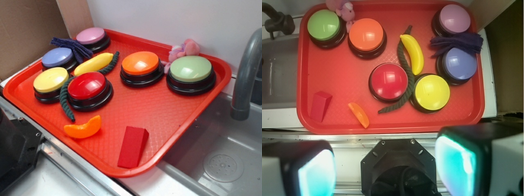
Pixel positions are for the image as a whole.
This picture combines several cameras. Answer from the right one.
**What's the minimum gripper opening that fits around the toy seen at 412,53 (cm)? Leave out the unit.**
3

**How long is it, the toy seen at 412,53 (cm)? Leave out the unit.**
8

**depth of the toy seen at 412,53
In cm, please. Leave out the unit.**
28

